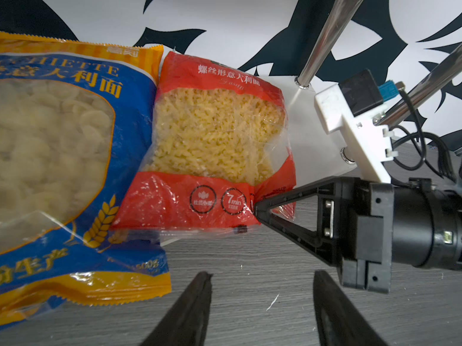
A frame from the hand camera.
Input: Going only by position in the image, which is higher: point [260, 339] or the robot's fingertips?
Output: The robot's fingertips.
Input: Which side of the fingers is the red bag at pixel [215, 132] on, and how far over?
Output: Left 4.3 cm.
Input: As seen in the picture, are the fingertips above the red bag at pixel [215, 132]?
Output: No.
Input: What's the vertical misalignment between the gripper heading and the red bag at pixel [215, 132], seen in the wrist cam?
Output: Up 3.1 cm.
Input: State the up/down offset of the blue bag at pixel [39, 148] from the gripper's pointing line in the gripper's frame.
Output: Up 4.0 cm.
